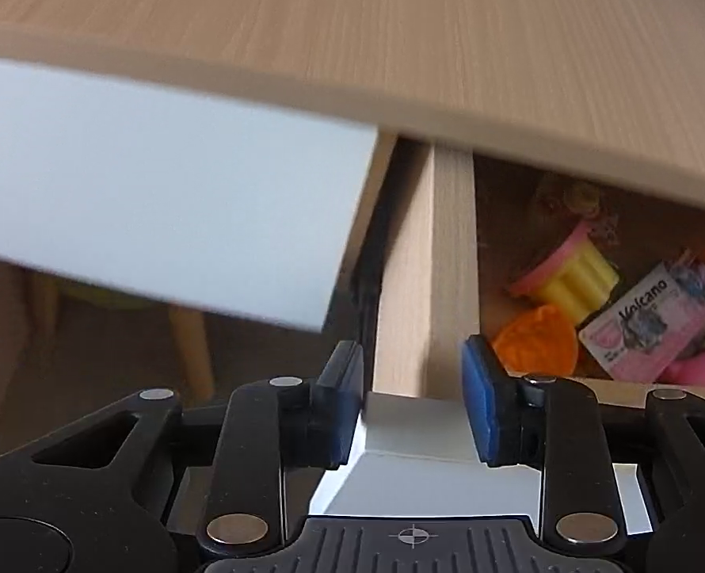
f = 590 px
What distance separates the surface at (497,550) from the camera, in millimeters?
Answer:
61 mm
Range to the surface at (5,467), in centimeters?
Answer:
7 cm
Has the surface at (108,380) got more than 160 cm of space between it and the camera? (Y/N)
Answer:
N
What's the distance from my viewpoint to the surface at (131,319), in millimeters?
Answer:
926 mm
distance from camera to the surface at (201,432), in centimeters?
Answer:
10 cm
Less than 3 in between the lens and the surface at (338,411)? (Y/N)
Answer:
N
